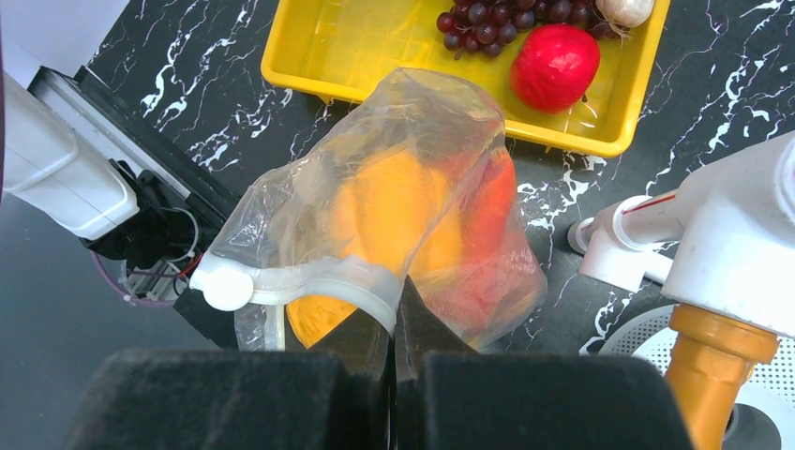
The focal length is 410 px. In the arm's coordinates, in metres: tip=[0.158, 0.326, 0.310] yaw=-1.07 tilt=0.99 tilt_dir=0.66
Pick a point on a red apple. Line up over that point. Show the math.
Red apple: at (556, 65)
Spot straight below the gripper: (454, 273)
Offset right in the picture ~ 0.099 m
Offset up in the picture ~ 0.183 m
Picture right, in the arm's axes = (cos(yaw), sin(yaw)) = (cos(-1.07), sin(-1.07)) = (0.480, -0.877)
Picture up, in the arm's axes = (-sin(yaw), cos(yaw)) = (0.877, 0.480)
Move = offset right * picture right + offset up * picture up = 0.099 * (0.480, -0.877) + 0.183 * (0.877, 0.480) = (0.208, 0.001) m
New position = tip + move = (0.158, 0.326) + (0.208, 0.001) = (0.366, 0.327) m
Distance to move = sqrt(0.208**2 + 0.001**2) = 0.208 m
Lined up before the move (within 0.02 m)? 0.208 >= 0.02, so no
